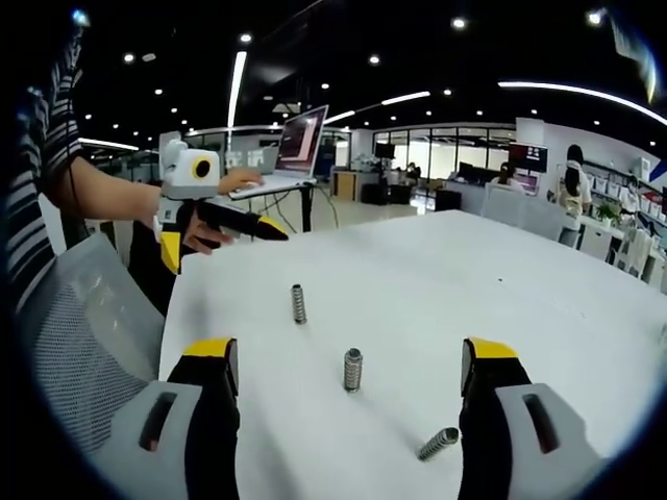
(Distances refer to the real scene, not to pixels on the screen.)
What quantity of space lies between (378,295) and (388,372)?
0.16 meters

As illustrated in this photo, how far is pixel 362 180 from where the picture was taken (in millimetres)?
4844

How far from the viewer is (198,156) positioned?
0.22m

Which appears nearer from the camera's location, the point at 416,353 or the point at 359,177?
the point at 416,353

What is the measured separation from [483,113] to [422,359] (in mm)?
5713

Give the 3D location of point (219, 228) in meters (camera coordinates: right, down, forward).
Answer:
(-0.181, -0.026, 0.287)

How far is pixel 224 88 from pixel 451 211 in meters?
4.60

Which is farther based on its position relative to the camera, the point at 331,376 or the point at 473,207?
the point at 473,207

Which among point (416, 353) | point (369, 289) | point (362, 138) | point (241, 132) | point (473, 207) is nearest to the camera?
point (416, 353)

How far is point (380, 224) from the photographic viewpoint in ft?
2.53

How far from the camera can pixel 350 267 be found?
1.478 feet

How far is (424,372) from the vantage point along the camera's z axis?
0.656 ft

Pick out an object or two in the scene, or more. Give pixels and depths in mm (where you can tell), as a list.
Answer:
- laptop (296, 147): 726 mm
- leaning spring (439, 444)

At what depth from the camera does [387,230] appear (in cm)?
69.7

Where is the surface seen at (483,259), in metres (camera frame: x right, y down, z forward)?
(0.355, 0.035, 0.478)

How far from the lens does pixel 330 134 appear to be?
17.185ft

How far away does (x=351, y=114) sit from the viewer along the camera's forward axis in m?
4.98

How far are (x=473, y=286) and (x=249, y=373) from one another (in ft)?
1.29
